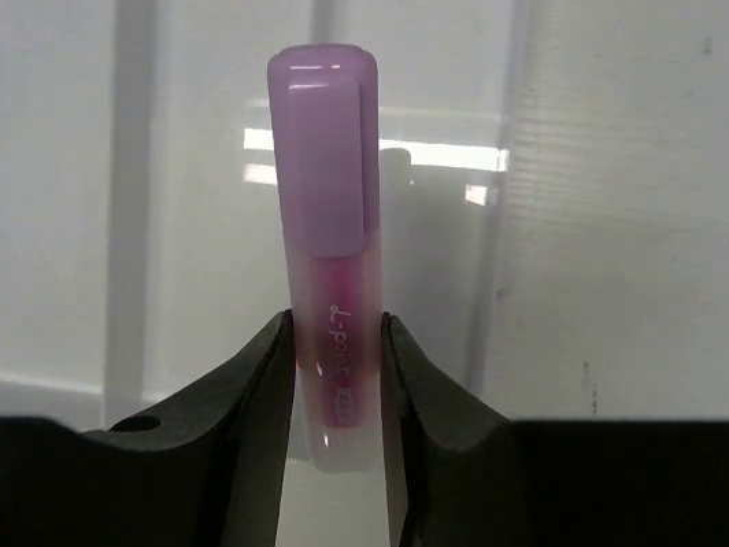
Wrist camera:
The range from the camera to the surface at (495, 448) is 3.9 cm.
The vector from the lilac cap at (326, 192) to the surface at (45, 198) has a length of 19.6 cm.
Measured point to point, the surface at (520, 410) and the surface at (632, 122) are 13.4 cm apart.
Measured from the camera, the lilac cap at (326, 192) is 12.5 cm away.
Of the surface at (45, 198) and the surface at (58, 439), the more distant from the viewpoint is the surface at (45, 198).
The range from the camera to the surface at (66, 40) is 24.5 cm.
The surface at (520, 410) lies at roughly 24.5 cm from the camera.
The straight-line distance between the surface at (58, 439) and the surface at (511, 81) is 22.5 cm.
